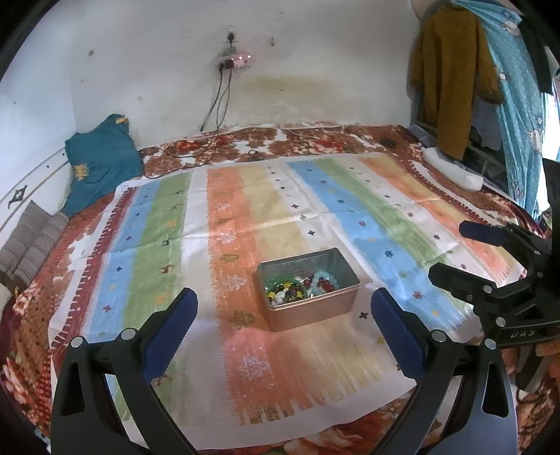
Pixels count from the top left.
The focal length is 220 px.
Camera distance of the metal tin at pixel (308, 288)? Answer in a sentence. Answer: The range from the camera to the metal tin at pixel (308, 288) is 37.2 cm.
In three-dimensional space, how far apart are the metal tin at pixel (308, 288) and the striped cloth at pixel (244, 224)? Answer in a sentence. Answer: The 3D distance between the metal tin at pixel (308, 288) and the striped cloth at pixel (244, 224) comes to 23.6 cm.
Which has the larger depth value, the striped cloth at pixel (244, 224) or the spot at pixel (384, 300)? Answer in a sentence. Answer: Looking at the striped cloth at pixel (244, 224) and the spot at pixel (384, 300), the one further back is the striped cloth at pixel (244, 224).
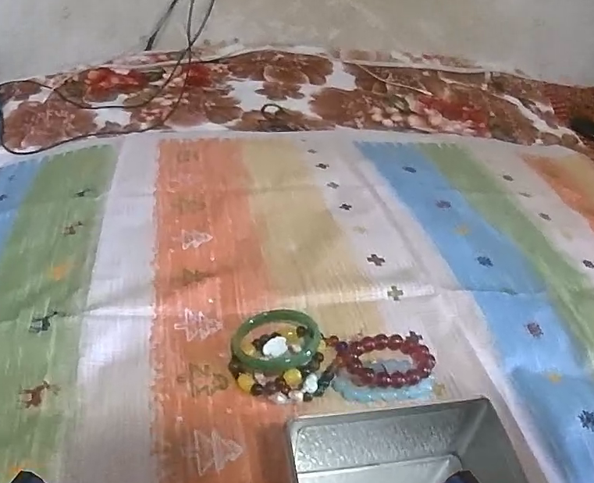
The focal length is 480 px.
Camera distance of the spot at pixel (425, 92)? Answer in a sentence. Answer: The range from the camera to the spot at pixel (425, 92) is 97.9 cm.
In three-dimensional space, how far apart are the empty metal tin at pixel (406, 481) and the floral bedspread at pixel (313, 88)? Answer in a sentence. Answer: The 3D distance between the empty metal tin at pixel (406, 481) and the floral bedspread at pixel (313, 88) comes to 80.3 cm.
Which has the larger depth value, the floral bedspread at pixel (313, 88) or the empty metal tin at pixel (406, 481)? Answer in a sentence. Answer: Looking at the floral bedspread at pixel (313, 88) and the empty metal tin at pixel (406, 481), the one further back is the floral bedspread.
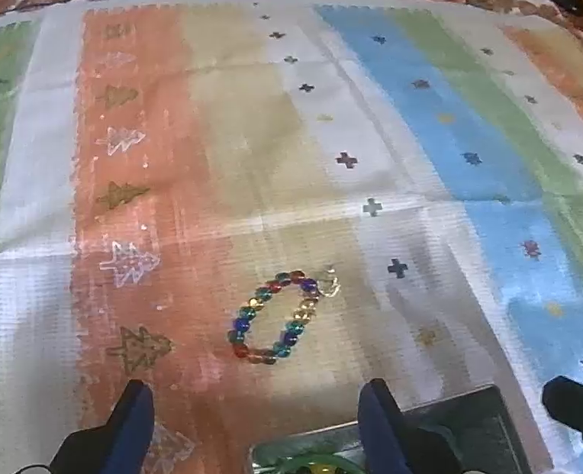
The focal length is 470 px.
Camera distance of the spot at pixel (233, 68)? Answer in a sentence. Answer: The range from the camera to the spot at pixel (233, 68) is 48.3 cm.
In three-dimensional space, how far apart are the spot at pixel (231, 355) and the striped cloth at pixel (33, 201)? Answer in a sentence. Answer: The 3D distance between the spot at pixel (231, 355) and the striped cloth at pixel (33, 201) comes to 20.5 cm.
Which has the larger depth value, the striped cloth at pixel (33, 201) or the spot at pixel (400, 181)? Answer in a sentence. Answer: Looking at the striped cloth at pixel (33, 201) and the spot at pixel (400, 181), the one further back is the spot at pixel (400, 181).
